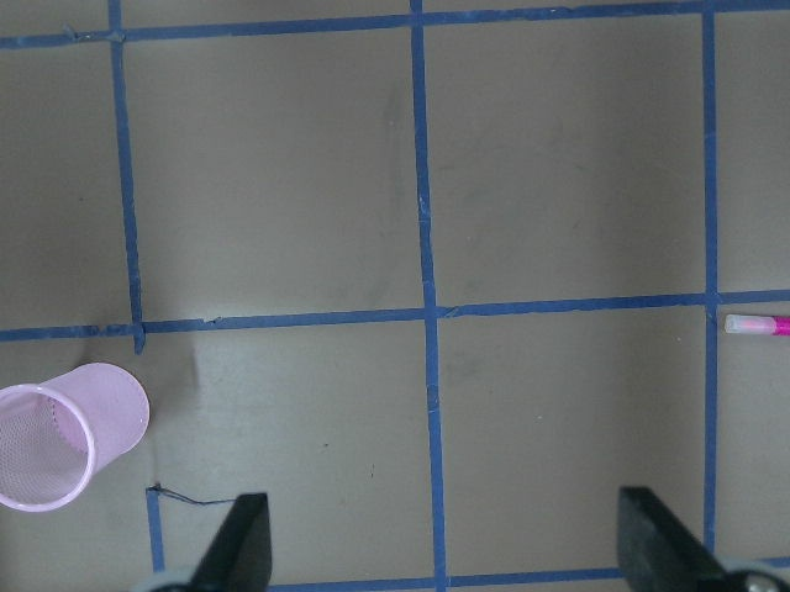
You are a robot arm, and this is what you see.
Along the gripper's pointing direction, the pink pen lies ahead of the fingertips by 0.323 meters.
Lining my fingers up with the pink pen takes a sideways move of 0.271 meters to the right.
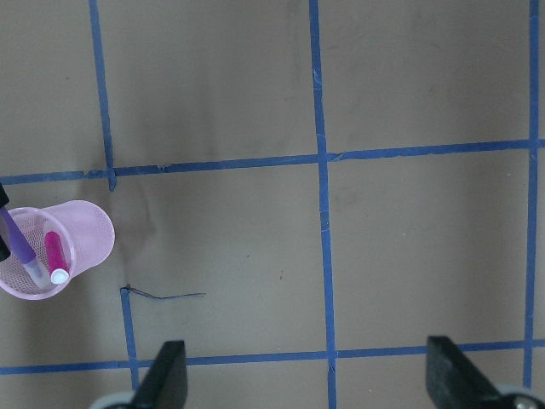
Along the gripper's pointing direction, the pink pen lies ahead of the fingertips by 0.204 meters.
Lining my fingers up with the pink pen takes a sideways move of 0.213 meters to the left.
